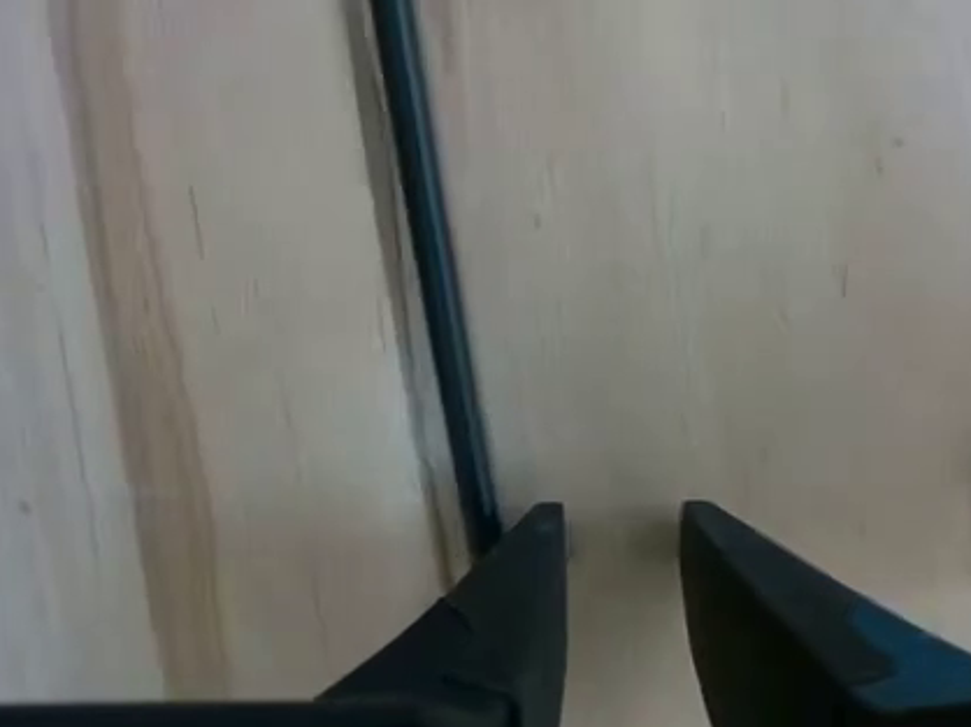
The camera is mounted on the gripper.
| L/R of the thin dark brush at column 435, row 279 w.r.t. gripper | left |
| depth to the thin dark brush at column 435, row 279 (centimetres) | 11 |
